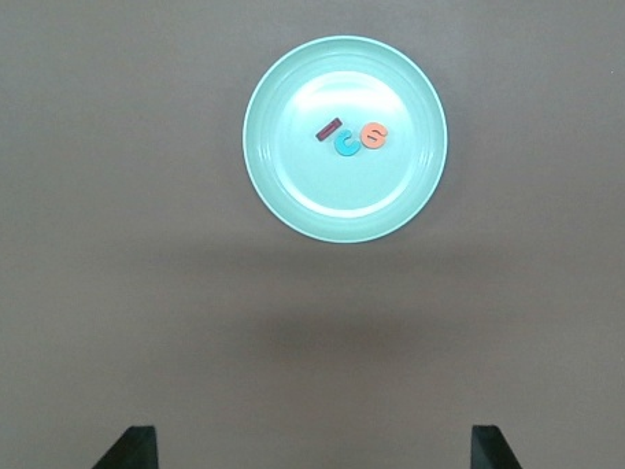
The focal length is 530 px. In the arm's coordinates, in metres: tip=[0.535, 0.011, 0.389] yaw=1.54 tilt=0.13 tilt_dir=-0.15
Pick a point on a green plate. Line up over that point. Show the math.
Green plate: pixel (335, 196)
Going straight down, the gripper lands at: (344, 216)
Offset right in the picture ~ -0.009 m
Offset up in the picture ~ 0.020 m
Picture right, in the arm's axes = (cos(yaw), sin(yaw)) = (cos(1.54), sin(1.54)) = (0.031, 1.000)
Picture up, in the arm's axes = (-sin(yaw), cos(yaw)) = (-1.000, 0.031)
Move = offset right * picture right + offset up * picture up = -0.009 * (0.031, 1.000) + 0.020 * (-1.000, 0.031) = (-0.020, -0.008) m
Target = tip + move = (0.535, 0.011) + (-0.020, -0.008) = (0.515, 0.003) m
Length of the move = sqrt((-0.020)**2 + (-0.008)**2) = 0.022 m
Lined up to begin with (within 0.02 m)? 0.022 >= 0.02, so no
